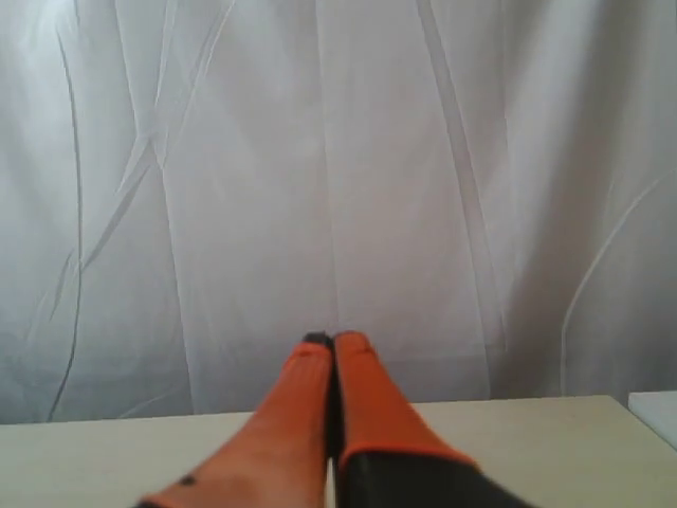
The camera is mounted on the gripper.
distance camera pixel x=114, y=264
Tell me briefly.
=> The camera sees pixel x=114, y=264 at a depth of 81.8 cm.
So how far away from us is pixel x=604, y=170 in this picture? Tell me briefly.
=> The z-distance from the camera to pixel x=604, y=170 is 74.6 cm.
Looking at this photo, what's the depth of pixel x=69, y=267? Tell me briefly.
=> In camera coordinates, pixel x=69, y=267 has a depth of 82.4 cm.
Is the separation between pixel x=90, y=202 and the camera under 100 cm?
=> yes
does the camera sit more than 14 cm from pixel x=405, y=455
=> no
